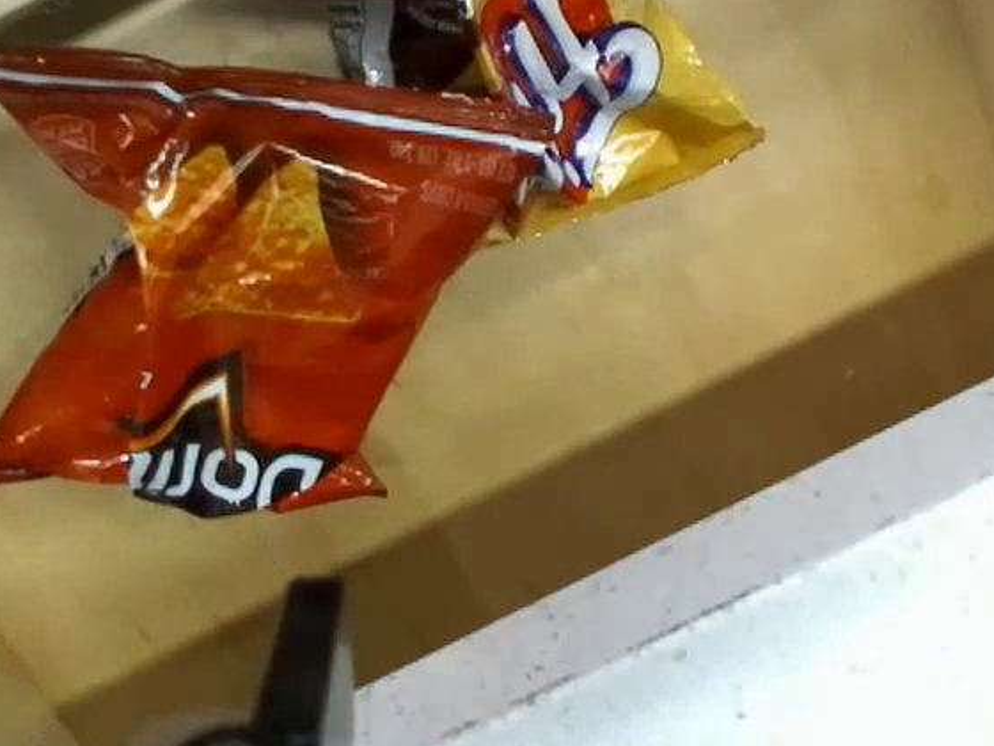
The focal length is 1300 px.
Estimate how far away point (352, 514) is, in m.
0.414
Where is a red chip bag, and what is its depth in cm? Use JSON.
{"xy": [313, 190], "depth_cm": 30.3}
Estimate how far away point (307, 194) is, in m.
0.303
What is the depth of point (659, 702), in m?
0.264
